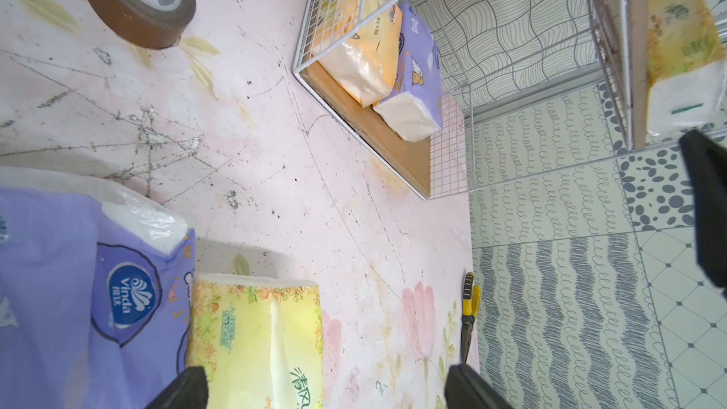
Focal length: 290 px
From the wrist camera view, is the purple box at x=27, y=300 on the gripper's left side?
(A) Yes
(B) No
(A) Yes
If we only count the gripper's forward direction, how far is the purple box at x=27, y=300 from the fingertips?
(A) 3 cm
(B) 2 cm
(B) 2 cm
